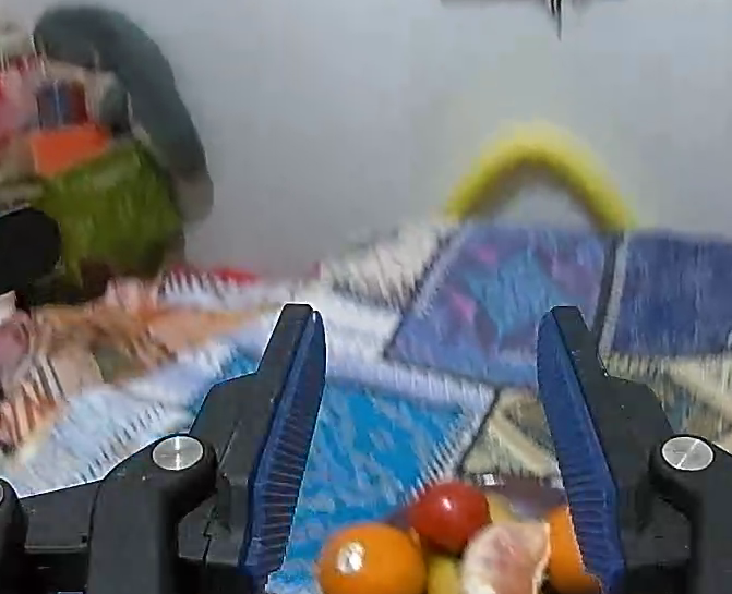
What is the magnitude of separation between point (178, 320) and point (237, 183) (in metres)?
0.80

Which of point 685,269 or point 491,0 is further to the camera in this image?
point 491,0

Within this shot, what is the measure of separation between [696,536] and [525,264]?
71.9cm

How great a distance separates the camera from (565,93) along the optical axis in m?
1.36

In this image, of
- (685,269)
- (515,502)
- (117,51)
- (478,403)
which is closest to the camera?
(515,502)

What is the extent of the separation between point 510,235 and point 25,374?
770mm

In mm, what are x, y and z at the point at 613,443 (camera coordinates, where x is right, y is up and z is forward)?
(31, -20, 82)

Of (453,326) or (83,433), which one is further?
(453,326)

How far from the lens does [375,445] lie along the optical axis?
0.58 metres

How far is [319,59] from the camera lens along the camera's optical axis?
1543 mm

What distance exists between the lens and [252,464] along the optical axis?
81 millimetres

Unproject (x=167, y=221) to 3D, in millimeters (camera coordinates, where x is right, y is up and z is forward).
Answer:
(-562, 197, 1843)

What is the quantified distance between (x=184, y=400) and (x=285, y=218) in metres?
1.19

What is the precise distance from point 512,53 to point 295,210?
0.71m

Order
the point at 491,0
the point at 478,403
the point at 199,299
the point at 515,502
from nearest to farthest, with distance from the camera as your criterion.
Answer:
the point at 515,502
the point at 478,403
the point at 199,299
the point at 491,0

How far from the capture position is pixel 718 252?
0.68m

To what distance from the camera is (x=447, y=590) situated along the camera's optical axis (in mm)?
385

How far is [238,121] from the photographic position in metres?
1.71

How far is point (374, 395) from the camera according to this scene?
0.65m

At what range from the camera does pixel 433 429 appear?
59.5cm

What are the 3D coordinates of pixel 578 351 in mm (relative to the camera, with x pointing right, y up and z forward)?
(33, -9, 104)

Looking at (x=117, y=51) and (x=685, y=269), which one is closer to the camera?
(x=685, y=269)

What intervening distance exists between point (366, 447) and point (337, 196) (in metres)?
1.19
